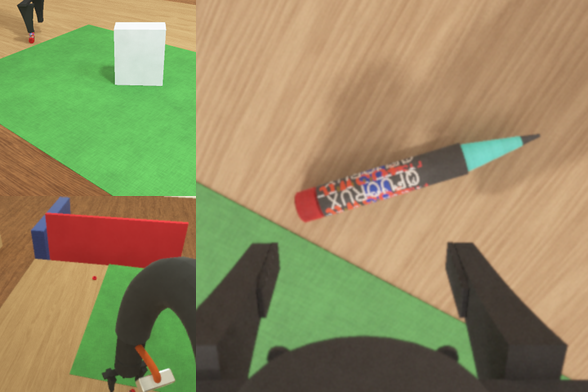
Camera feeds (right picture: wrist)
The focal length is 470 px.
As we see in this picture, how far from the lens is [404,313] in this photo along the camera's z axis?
0.707 feet

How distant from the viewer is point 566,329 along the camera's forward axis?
0.744 ft

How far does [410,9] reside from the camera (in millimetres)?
158

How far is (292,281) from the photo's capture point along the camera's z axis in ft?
0.669

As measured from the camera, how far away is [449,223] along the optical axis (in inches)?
7.76

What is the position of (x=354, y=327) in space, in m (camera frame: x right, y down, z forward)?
(-0.018, 0.061, 0.217)

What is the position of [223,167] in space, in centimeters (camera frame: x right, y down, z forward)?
(-6.6, -1.1, 17.9)

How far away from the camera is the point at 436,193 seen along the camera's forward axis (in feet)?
0.625

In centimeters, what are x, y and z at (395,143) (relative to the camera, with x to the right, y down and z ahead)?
(0.1, -2.0, 18.0)

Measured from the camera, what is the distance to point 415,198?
0.191 metres

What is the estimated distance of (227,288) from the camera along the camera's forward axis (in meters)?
0.130

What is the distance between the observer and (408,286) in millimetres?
210
